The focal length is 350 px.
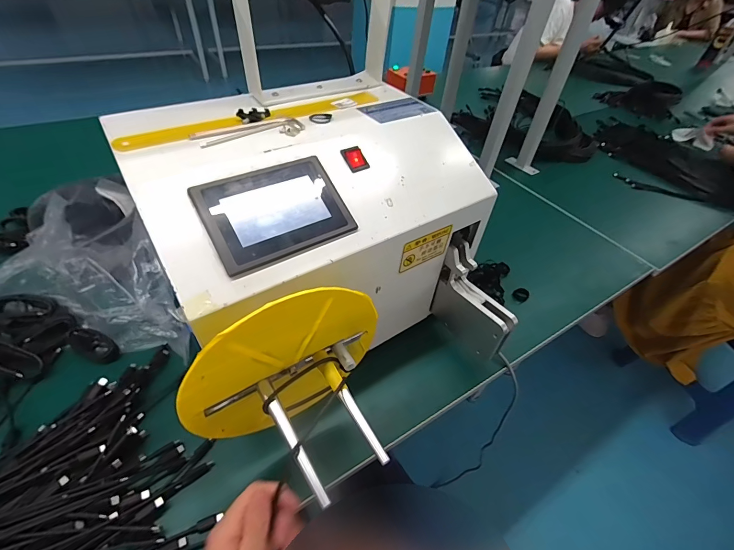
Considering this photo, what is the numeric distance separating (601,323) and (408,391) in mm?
1205

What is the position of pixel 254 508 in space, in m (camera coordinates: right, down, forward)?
(-0.091, 0.187, 0.280)

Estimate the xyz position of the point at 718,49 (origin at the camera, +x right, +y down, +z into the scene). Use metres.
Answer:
(1.784, -1.150, 1.769)

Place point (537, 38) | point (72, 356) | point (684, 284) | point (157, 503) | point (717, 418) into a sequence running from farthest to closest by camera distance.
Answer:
point (717, 418)
point (684, 284)
point (537, 38)
point (72, 356)
point (157, 503)

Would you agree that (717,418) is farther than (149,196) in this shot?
Yes

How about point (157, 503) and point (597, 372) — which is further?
point (597, 372)

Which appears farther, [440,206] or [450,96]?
[450,96]

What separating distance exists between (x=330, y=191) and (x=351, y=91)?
229 mm

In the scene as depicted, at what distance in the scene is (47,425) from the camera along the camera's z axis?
0.402 meters

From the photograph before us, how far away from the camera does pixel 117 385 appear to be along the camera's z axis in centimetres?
44.7

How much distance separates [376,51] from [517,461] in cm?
144.9

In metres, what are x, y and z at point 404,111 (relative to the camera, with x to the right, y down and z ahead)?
(0.051, -0.222, 0.472)

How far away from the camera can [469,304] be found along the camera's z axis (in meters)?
0.484

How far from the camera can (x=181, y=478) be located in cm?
40.4

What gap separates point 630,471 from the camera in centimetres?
127.2

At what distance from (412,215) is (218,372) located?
257 millimetres

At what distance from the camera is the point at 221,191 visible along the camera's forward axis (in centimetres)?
33.8

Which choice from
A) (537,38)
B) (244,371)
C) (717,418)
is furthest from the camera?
(717,418)

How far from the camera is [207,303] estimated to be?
0.988ft

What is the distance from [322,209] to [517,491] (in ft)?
4.694

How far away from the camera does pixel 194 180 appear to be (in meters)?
0.336

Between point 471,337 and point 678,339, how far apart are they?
103.5cm

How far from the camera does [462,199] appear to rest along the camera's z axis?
0.439 m
